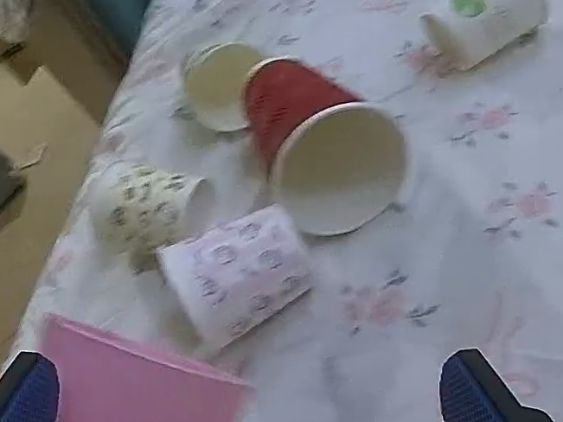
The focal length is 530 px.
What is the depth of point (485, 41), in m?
0.339
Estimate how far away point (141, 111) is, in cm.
49.6
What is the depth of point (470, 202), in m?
0.299
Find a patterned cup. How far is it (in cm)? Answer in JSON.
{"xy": [138, 205], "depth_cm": 34.7}
